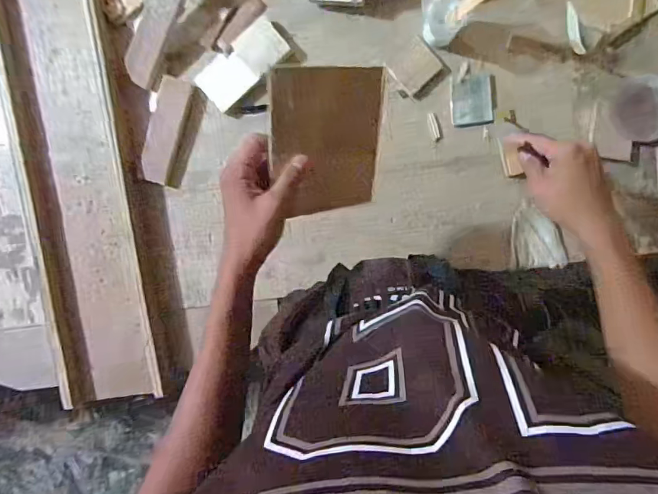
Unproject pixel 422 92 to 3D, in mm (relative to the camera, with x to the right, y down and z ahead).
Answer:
(144, -236, 660)

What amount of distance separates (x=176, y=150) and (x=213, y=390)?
420mm

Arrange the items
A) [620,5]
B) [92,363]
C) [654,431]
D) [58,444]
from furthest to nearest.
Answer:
[58,444] → [92,363] → [620,5] → [654,431]

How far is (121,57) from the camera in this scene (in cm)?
68.3

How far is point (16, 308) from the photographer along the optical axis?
2.562 feet

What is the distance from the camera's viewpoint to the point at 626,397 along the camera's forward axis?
40.3 centimetres

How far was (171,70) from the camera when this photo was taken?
26.81 inches

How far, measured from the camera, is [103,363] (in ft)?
2.480

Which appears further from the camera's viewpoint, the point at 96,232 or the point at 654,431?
the point at 96,232

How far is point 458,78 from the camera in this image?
0.659 m

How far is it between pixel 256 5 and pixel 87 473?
203.2cm

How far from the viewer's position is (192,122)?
698mm

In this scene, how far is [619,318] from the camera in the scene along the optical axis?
41.6 cm

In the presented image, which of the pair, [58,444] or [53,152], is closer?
[53,152]

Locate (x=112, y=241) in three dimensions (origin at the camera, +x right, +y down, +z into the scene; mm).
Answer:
(-340, -9, 724)

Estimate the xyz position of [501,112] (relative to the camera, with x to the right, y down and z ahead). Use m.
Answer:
(0.269, -0.209, 0.664)

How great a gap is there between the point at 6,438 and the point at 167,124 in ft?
6.773

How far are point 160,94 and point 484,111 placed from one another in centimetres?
49.6

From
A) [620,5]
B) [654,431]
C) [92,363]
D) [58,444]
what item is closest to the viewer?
[654,431]

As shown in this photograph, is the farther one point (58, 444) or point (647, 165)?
point (58, 444)

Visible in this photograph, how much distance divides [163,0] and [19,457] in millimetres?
2174

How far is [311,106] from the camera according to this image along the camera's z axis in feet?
1.474

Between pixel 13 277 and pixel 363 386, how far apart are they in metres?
0.721
